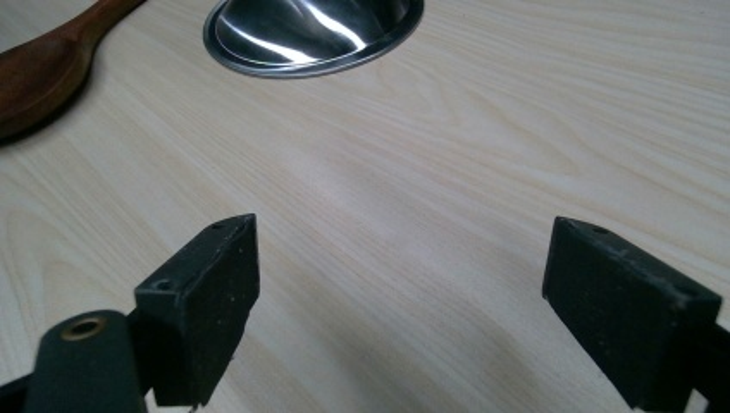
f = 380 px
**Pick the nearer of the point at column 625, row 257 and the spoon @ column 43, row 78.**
point at column 625, row 257

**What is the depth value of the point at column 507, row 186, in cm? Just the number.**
15.5

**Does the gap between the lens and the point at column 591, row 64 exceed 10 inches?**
No

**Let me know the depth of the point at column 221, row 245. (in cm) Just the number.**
7.6

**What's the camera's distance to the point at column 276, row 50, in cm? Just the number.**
22.3

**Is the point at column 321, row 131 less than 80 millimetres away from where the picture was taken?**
No

